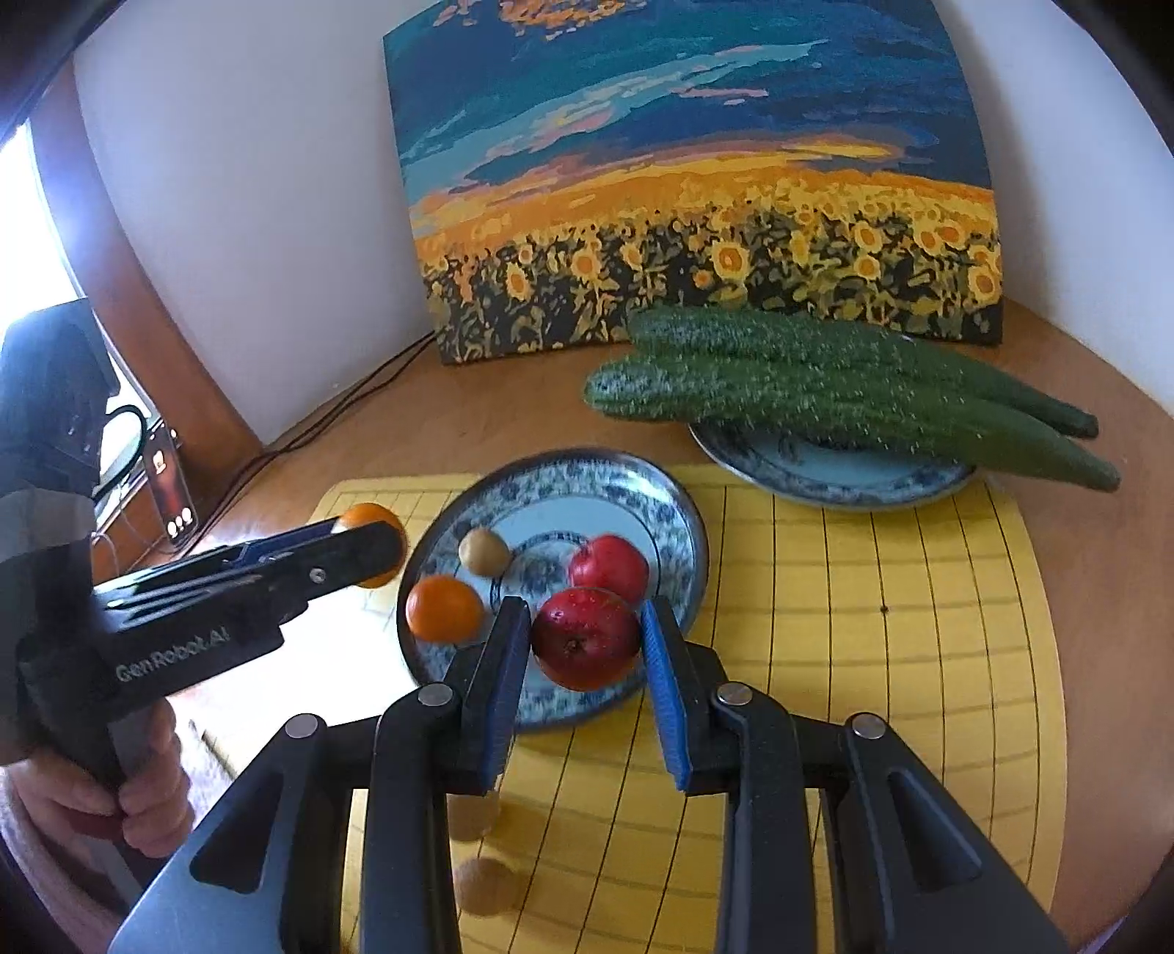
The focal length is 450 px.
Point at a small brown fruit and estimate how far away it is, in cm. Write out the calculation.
Pixel: (485, 552)
Opposite edges: (463, 539), (507, 569)
Size in pixels = sqrt((507 - 463)**2 + (569 - 539)**2) = 53 px
Actual size ~ 2.5 cm
Distance from the camera = focal length * actual size / size in pixels = 450 * 2.5 / 53 = 21.2 cm
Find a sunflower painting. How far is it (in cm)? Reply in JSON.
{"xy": [698, 184], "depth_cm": 25.5}
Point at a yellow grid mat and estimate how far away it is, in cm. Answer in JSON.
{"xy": [881, 624], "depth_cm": 14.3}
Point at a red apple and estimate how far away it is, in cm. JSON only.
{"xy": [585, 646], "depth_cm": 11.1}
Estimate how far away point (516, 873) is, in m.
0.119
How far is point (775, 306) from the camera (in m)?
0.280
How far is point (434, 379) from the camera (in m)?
0.408
